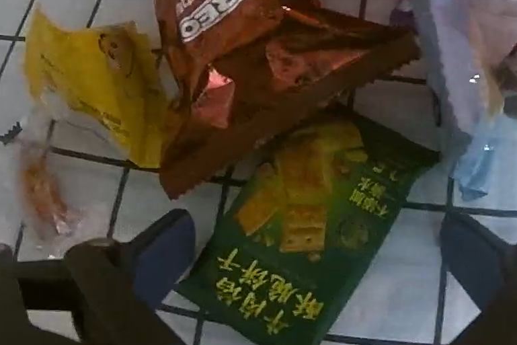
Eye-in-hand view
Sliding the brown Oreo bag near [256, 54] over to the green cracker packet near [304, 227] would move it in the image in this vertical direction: down.
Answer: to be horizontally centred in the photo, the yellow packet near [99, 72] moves right.
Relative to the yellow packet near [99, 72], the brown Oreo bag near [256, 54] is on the right in the image.
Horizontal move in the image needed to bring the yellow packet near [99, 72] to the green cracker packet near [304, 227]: right.
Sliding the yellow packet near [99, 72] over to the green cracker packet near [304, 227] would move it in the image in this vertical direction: down.
